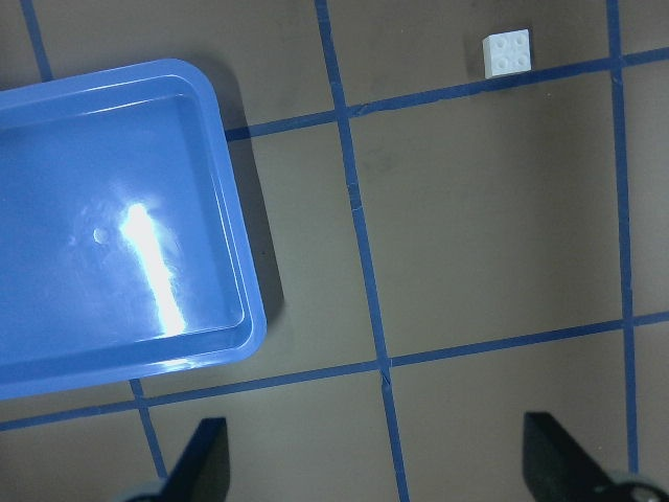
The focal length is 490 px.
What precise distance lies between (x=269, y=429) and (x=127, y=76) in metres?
0.353

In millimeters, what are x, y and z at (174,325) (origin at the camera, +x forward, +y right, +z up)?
(469, -157, -72)

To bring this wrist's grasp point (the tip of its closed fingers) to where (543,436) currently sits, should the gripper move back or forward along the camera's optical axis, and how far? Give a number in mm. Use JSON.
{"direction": "back", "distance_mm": 29}

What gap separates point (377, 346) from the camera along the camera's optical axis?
47.5cm

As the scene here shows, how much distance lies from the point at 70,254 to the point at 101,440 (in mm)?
199

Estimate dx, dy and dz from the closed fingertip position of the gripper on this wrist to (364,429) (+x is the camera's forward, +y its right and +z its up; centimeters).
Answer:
(33.6, 1.6, -12.4)

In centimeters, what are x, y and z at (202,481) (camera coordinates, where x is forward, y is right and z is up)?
(11.8, -3.3, -5.6)

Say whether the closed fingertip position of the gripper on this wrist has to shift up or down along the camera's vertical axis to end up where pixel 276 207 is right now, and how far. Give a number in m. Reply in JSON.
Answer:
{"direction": "up", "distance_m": 0.097}

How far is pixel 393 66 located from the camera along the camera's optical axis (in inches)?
16.35

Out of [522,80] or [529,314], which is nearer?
[522,80]

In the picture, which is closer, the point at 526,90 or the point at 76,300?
the point at 526,90

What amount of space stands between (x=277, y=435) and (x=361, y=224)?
23.5 cm

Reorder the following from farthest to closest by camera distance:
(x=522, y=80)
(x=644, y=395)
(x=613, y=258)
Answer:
1. (x=644, y=395)
2. (x=613, y=258)
3. (x=522, y=80)

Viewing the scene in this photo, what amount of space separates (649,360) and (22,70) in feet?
2.100

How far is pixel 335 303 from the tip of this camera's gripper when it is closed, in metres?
0.305

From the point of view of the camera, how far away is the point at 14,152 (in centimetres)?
43.2

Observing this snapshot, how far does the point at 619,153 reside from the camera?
43.1 cm

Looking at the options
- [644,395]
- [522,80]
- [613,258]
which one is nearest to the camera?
[522,80]

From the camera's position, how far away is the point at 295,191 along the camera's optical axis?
440mm

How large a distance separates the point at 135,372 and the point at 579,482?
0.421 metres

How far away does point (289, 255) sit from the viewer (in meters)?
0.454

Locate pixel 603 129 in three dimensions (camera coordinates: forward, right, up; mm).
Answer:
(427, 235, 107)

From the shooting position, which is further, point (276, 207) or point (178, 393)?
point (178, 393)

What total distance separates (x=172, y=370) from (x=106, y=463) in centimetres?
15.6

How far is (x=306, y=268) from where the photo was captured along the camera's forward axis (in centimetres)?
45.7

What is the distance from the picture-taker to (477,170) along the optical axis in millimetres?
436

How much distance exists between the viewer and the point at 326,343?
47.4cm
